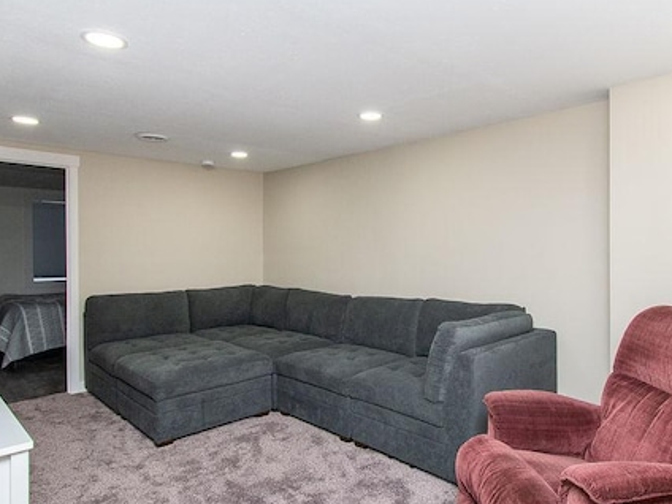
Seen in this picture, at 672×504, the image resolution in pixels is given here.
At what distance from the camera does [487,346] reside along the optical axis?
2.70 meters

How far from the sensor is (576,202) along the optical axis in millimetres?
2944

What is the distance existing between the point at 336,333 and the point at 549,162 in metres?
2.30

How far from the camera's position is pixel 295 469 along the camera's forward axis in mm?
2879

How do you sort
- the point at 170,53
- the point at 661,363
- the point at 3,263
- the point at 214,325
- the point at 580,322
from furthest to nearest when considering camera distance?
the point at 3,263, the point at 214,325, the point at 580,322, the point at 170,53, the point at 661,363

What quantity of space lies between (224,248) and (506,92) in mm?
3829

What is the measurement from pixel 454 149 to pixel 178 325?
3049 mm

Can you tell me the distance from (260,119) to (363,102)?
0.84m

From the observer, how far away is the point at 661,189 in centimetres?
234

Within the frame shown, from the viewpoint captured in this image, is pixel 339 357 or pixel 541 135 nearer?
pixel 541 135

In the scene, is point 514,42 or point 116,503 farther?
point 116,503

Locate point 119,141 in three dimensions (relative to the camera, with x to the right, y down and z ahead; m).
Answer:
(-1.75, -0.91, 4.34)

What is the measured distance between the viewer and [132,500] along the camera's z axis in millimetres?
2663

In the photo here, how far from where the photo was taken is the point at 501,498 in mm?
1631

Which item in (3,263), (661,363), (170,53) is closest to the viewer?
(661,363)

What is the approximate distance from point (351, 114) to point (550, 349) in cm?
202

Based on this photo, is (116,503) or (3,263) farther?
(3,263)

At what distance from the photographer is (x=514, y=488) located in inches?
63.8

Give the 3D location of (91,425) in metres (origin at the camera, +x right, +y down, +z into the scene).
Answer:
(-1.71, 1.24, 3.80)

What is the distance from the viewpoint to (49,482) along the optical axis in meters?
2.91

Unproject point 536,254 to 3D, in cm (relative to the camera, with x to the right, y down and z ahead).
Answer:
(137, 2, 318)

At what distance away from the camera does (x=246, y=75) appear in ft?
8.55

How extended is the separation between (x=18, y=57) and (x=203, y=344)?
2453 millimetres
